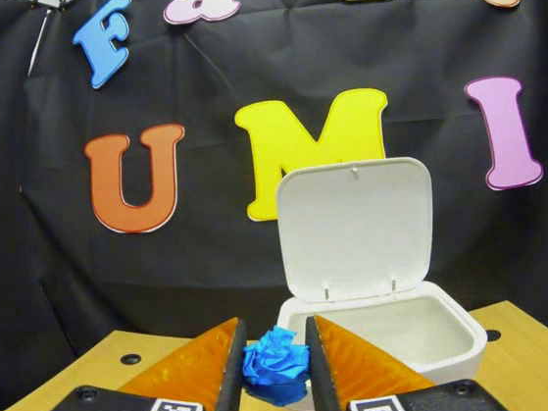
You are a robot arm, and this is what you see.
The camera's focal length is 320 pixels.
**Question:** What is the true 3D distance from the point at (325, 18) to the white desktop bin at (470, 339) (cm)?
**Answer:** Approximately 77.4 centimetres

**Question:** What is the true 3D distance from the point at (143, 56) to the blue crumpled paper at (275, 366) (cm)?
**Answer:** Approximately 86.4 centimetres

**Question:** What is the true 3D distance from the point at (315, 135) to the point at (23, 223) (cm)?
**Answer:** Approximately 86.0 centimetres

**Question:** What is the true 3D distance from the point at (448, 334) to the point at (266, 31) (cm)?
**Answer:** Approximately 75.9 centimetres

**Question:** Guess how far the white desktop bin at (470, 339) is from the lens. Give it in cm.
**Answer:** Approximately 21.6 centimetres

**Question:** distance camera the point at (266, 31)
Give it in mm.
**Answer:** Approximately 644 millimetres

